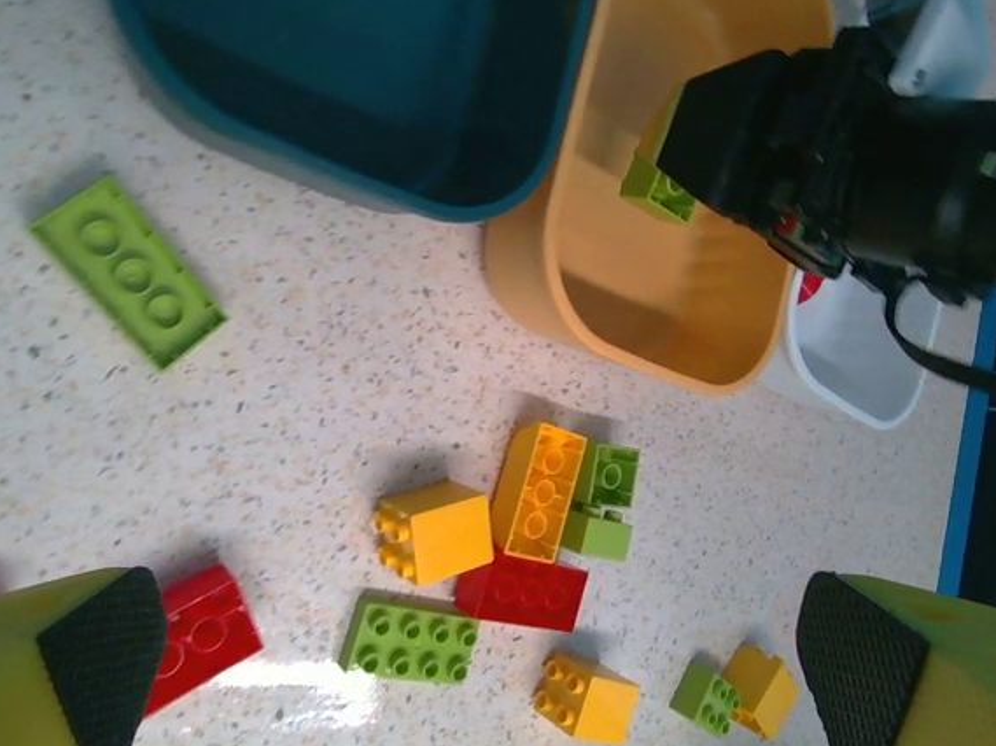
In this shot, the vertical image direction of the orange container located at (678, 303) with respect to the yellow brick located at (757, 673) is up.
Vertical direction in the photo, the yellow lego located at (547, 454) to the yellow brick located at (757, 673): down.
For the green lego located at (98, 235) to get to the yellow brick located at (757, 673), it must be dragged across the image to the right.
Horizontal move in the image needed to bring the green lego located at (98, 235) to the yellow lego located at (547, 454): right.
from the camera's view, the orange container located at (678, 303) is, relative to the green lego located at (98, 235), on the right.
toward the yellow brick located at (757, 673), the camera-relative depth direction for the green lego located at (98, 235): farther
